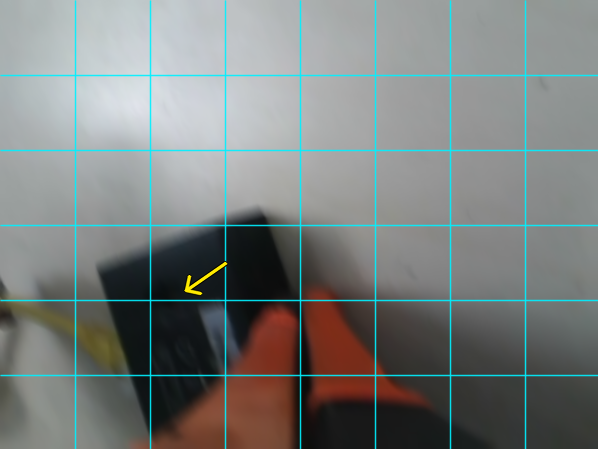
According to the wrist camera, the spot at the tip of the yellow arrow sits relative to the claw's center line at 0.4 inches up.
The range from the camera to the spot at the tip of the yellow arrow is 4.7 inches.
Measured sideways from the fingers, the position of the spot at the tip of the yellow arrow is 1.2 inches to the left.
